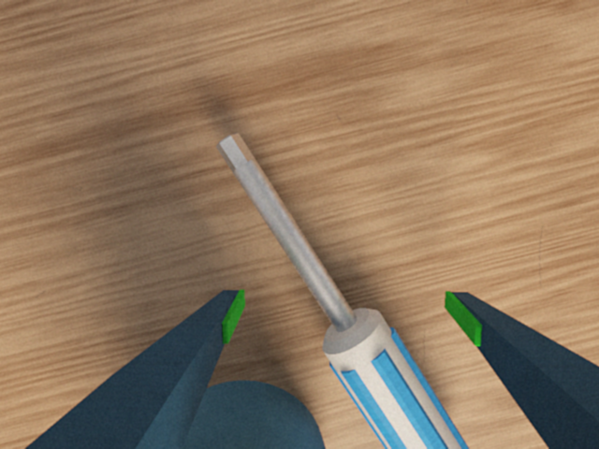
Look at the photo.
Tell me how far into the scene the screwdriver at (353, 335) sits, measured from the camera.
=> 0.133 m
depth from camera for the spot at (484, 266)
=> 0.152 m
Range to the spot at (402, 292)?
=> 0.153 m
Report the point-to-point distance between the screwdriver at (353, 335) and the spot at (404, 55).
=> 0.097 m
